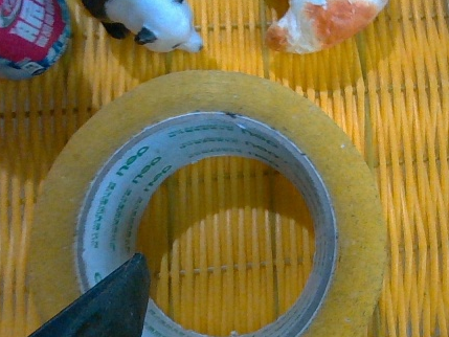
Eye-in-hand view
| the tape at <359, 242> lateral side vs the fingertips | right |
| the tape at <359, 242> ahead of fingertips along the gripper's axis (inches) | 1 |
